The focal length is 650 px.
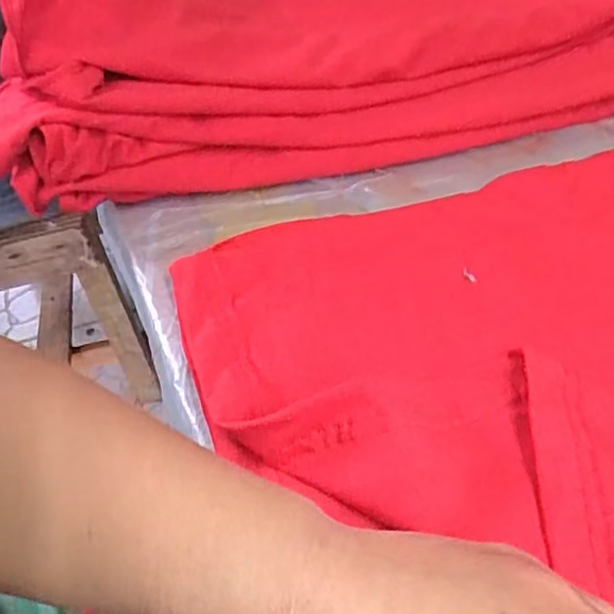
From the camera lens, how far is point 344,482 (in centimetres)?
27.1

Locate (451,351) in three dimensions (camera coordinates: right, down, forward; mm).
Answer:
(71, 21, 324)

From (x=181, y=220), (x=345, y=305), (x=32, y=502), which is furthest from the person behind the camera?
(x=181, y=220)

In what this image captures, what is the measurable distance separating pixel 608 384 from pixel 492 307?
2.69 inches

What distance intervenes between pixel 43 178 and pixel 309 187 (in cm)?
16.7

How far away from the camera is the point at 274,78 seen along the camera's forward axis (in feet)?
1.356

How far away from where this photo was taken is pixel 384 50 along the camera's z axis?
441 millimetres

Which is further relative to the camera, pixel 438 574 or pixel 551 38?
pixel 551 38

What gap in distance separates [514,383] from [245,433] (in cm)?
12.9

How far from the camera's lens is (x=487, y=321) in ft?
1.115

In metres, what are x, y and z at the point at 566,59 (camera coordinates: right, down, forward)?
(0.178, -0.171, 0.434)

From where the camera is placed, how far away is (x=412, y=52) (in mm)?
438

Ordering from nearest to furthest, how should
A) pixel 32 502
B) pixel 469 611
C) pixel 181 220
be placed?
pixel 469 611
pixel 32 502
pixel 181 220

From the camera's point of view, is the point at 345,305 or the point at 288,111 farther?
the point at 288,111

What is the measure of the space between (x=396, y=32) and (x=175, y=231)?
0.214 metres

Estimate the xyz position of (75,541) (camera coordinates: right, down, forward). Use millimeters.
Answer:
(-75, 75, 216)

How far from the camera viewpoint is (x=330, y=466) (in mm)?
277

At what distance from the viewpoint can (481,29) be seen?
43.8 centimetres

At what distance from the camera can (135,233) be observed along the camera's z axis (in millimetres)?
410

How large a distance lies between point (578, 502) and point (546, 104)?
0.913 feet

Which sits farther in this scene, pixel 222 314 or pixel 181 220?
pixel 181 220

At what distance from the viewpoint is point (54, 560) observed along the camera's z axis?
220 millimetres

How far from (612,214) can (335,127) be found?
180mm
